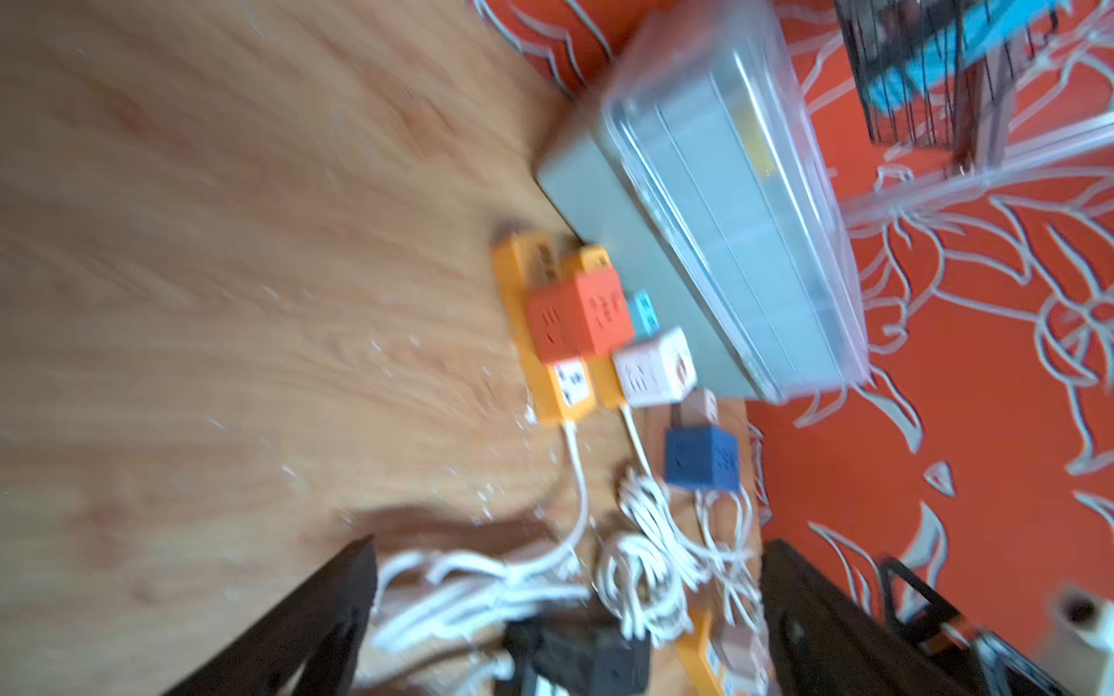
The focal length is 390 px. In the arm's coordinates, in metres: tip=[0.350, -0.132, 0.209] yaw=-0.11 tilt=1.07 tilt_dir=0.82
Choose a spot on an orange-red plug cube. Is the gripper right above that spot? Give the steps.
Orange-red plug cube: at (578, 315)
Where the gripper would land: (313, 510)
Gap right in the picture ≈ 0.134 m
Gap up in the picture ≈ 0.123 m
Picture right, in the arm's axes = (cos(yaw), sin(yaw)) = (cos(-0.11), sin(-0.11)) = (0.994, -0.110)
Picture up, in the arm's axes = (-sin(yaw), cos(yaw)) = (0.110, 0.994)
Move = gap right × picture right + gap up × picture up = 0.134 × (0.994, -0.110) + 0.123 × (0.110, 0.994) = (0.147, 0.108) m
Target = tip + move = (0.350, -0.132) + (0.147, 0.108) = (0.497, -0.024) m
Length of the move = √(0.147² + 0.108²) = 0.182 m
Lined up (within 0.02 m)? 0.182 ≥ 0.02, so no
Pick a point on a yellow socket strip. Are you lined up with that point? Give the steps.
Yellow socket strip: at (524, 254)
Where the gripper would land: (313, 510)
Gap right in the picture ≈ 0.119 m
Gap up in the picture ≈ 0.182 m
Picture right, in the arm's axes = (cos(yaw), sin(yaw)) = (cos(-0.11), sin(-0.11)) = (0.994, -0.110)
Picture up, in the arm's axes = (-sin(yaw), cos(yaw)) = (0.110, 0.994)
Move = gap right × picture right + gap up × picture up = 0.119 × (0.994, -0.110) + 0.182 × (0.110, 0.994) = (0.138, 0.168) m
Target = tip + move = (0.350, -0.132) + (0.138, 0.168) = (0.488, 0.036) m
Length of the move = √(0.138² + 0.168²) = 0.217 m
Lined up (within 0.02 m)? 0.217 ≥ 0.02, so no
